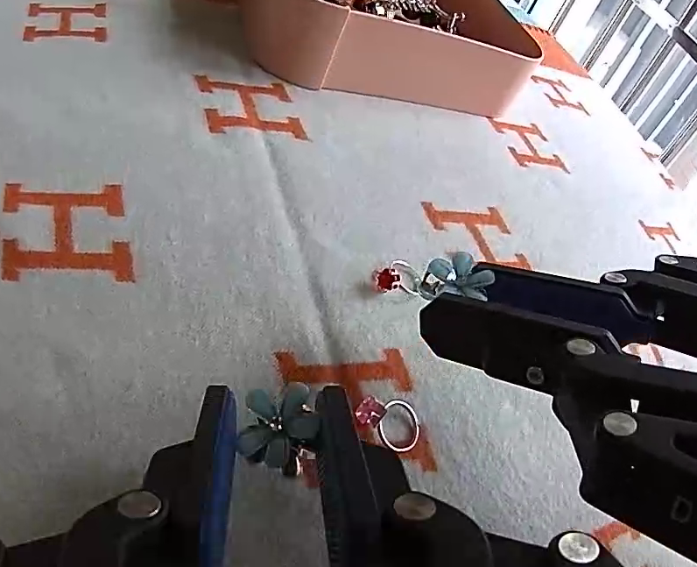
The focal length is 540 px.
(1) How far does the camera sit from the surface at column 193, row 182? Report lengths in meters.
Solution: 0.202 m
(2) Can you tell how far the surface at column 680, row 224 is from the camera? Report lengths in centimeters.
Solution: 34.5 cm
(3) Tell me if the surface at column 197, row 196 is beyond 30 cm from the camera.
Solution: no
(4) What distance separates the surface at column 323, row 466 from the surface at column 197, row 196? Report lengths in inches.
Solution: 5.1 in
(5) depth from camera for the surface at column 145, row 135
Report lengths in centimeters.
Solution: 20.8 cm
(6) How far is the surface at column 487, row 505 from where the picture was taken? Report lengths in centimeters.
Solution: 16.8 cm
